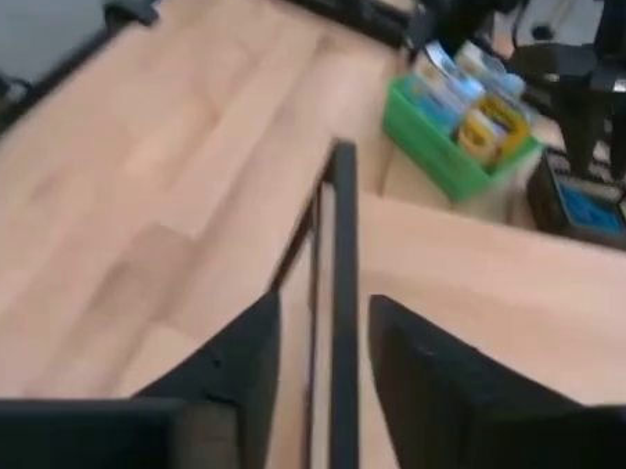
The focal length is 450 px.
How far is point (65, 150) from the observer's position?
1.260 feet

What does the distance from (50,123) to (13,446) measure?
439 mm

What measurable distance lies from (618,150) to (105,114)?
1.501ft

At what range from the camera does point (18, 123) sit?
0.385 meters

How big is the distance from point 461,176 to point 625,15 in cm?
18.1

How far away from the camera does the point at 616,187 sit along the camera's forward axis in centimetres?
55.8

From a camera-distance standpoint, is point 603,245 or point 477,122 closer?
point 477,122

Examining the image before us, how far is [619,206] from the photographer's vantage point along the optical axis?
1.820ft

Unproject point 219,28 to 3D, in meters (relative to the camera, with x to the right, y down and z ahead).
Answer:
(-0.115, -0.253, 0.539)

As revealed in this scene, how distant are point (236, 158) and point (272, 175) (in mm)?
39

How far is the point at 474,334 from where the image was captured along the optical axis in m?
0.217

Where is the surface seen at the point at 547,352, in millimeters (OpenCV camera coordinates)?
(113, 57, 222)

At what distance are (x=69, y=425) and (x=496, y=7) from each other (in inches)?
25.81

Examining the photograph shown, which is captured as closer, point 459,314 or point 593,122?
point 459,314

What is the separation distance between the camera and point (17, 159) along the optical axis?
36.5cm

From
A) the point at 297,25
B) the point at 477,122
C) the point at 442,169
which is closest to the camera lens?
the point at 477,122

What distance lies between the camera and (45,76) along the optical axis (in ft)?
1.384

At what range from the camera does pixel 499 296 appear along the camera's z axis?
234 millimetres

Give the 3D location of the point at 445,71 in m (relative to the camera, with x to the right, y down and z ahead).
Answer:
(0.128, -0.159, 0.440)

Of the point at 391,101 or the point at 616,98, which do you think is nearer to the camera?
the point at 616,98

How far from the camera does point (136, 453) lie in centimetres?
3.3

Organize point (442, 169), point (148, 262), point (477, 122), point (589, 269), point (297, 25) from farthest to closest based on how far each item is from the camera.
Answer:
point (297, 25), point (442, 169), point (477, 122), point (148, 262), point (589, 269)

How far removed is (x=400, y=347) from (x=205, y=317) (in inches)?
11.11
